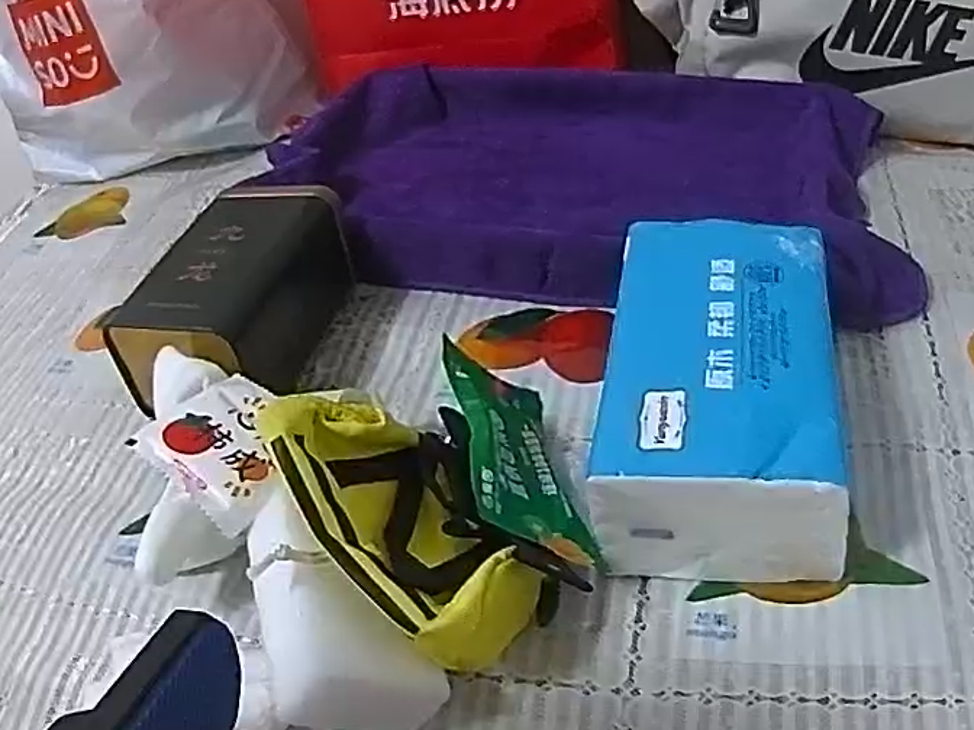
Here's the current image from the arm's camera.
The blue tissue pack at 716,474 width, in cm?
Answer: 8.4 centimeters
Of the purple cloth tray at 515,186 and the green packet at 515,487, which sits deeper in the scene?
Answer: the purple cloth tray
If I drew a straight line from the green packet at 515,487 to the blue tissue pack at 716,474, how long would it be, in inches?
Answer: 3.1 inches
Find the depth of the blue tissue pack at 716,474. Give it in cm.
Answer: 28.6 centimeters
